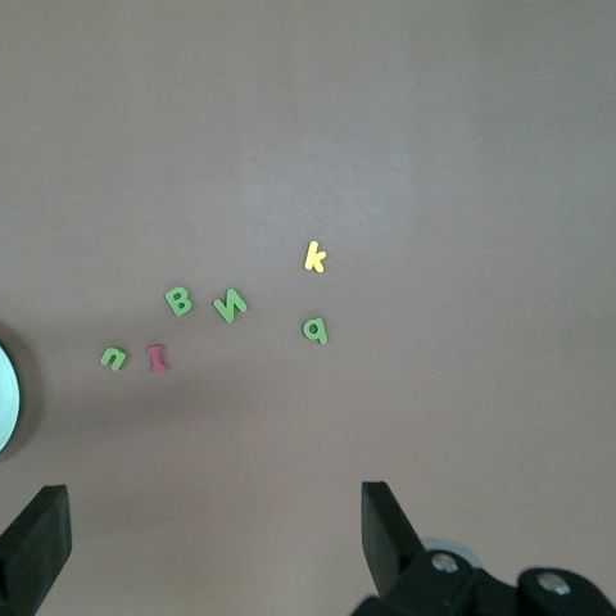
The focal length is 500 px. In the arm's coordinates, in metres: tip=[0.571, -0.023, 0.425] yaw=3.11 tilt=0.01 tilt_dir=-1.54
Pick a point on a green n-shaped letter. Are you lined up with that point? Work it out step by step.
Green n-shaped letter: at (234, 300)
Where the gripper would land: (236, 322)
Error right in the image ≈ -0.003 m
Error up in the image ≈ 0.027 m
Image right, in the arm's axes = (cos(yaw), sin(yaw)) = (cos(3.11), sin(3.11)) = (-1.000, 0.032)
Image up, in the arm's axes = (-sin(yaw), cos(yaw)) = (-0.032, -1.000)
Move = error right * image right + error up * image up = -0.003 * (-1.000, 0.032) + 0.027 * (-0.032, -1.000) = (0.002, -0.027) m
New position = tip + move = (0.571, -0.023) + (0.002, -0.027) = (0.573, -0.050) m
Length of the move = sqrt(0.002^2 + (-0.027)^2) = 0.027 m
Lined up (within 0.02 m)? 0.027 >= 0.02, so no
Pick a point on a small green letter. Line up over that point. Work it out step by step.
Small green letter: at (313, 327)
Where the gripper would land: (236, 322)
Error right in the image ≈ 0.091 m
Error up in the image ≈ -0.007 m
Image right, in the arm's axes = (cos(yaw), sin(yaw)) = (cos(3.11), sin(3.11)) = (-1.000, 0.032)
Image up, in the arm's axes = (-sin(yaw), cos(yaw)) = (-0.032, -1.000)
Move = error right * image right + error up * image up = 0.091 * (-1.000, 0.032) + (-0.007) * (-0.032, -1.000) = (-0.091, 0.010) m
New position = tip + move = (0.571, -0.023) + (-0.091, 0.010) = (0.480, -0.013) m
Length of the move = sqrt((-0.091)^2 + 0.010^2) = 0.092 m
Already lined up (within 0.02 m)? 0.092 >= 0.02, so no
